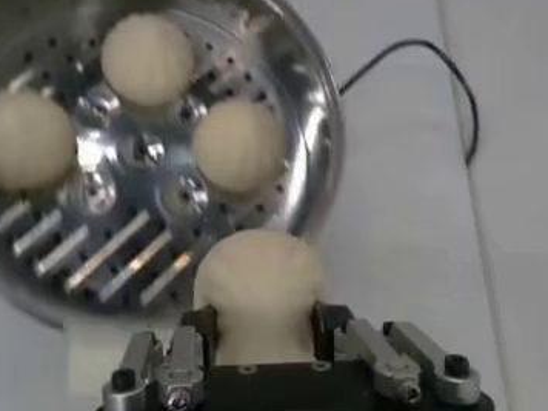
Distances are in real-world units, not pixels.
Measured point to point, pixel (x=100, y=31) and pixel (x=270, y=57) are 15.0 centimetres apart.
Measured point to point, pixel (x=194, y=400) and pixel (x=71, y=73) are 35.2 centimetres apart.
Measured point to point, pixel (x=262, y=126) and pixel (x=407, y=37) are 41.1 centimetres apart.
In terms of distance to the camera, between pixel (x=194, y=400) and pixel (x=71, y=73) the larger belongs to pixel (x=71, y=73).
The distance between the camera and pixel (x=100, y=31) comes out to 43.2 centimetres.
